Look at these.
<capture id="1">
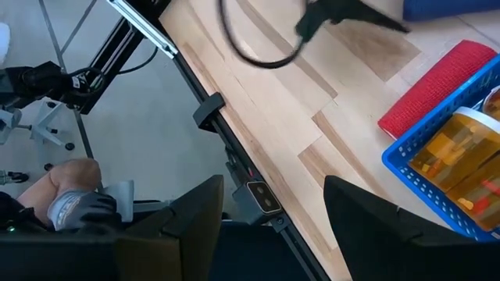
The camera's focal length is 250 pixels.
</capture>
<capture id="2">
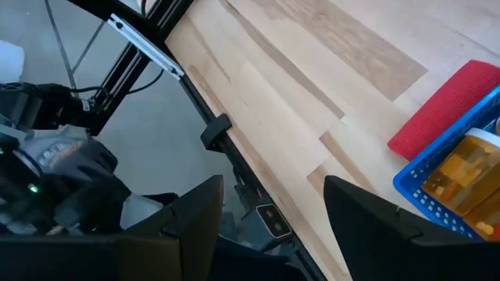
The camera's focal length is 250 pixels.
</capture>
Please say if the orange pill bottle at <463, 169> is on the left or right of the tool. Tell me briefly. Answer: Right for the orange pill bottle at <463, 169>.
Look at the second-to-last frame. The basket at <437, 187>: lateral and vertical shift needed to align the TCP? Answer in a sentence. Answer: Shift 15.7 centimeters right and 6.0 centimeters down.
